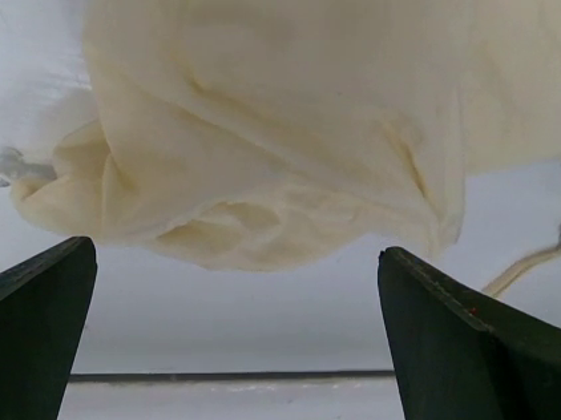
**Looking at this photo, what's the depth of the spot at column 333, row 407? Give it in metres. Format: JSON**
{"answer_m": 0.422}

**Looking at this photo, what's the depth of the spot at column 111, row 343? Give it in metres. Format: JSON**
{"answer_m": 0.329}

**Looking at this photo, what's the depth of the spot at column 457, row 202? Give it in metres. Format: JSON**
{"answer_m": 0.324}

**Looking at this photo, what's the depth of the spot at column 468, row 294? Give it in metres. Format: JSON**
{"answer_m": 0.106}

**Looking at this photo, what's the depth of the spot at column 156, row 246? Give it in metres. Format: JSON**
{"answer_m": 0.272}

